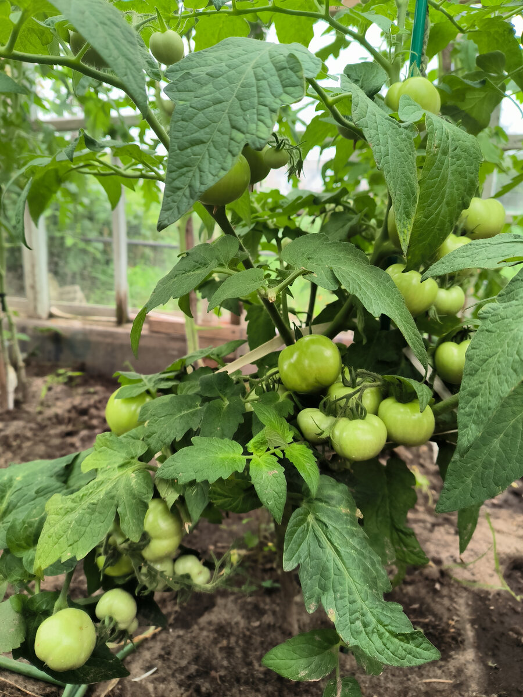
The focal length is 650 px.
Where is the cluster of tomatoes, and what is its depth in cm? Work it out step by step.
Location: (348, 403)
Edges: (279, 358), (421, 444)
Span in the image = sqrt((421 - 279)**2 + (444 - 358)**2) = 166 px
Actual span ~ 16.0 cm
Depth = focal length * actual span / span in the image = 650 * 16.0 / 166 = 62.7 cm
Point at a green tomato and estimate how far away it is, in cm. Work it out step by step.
Location: (65, 640)
Edges: (46, 663), (86, 613)
Span in the image = sqrt((86 - 46)**2 + (663 - 613)**2) = 64 px
Actual span ~ 6.5 cm
Depth = focal length * actual span / span in the image = 650 * 6.5 / 64 = 66.0 cm
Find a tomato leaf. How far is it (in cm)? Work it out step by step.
Location: (229, 105)
Edges: (158, 227), (275, 44)
Span in the image = sqrt((275 - 158)**2 + (227 - 44)**2) = 217 px
Actual span ~ 15.6 cm
Depth = focal length * actual span / span in the image = 650 * 15.6 / 217 = 46.7 cm
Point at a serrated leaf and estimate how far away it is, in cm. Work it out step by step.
Location: (348, 578)
Edges: (303, 503), (403, 665)
Span in the image = sqrt((403 - 303)**2 + (665 - 503)**2) = 190 px
Actual span ~ 17.0 cm
Depth = focal length * actual span / span in the image = 650 * 17.0 / 190 = 58.2 cm
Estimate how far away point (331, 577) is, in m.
0.58
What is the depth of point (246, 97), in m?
0.47
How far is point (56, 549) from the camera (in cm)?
61.8
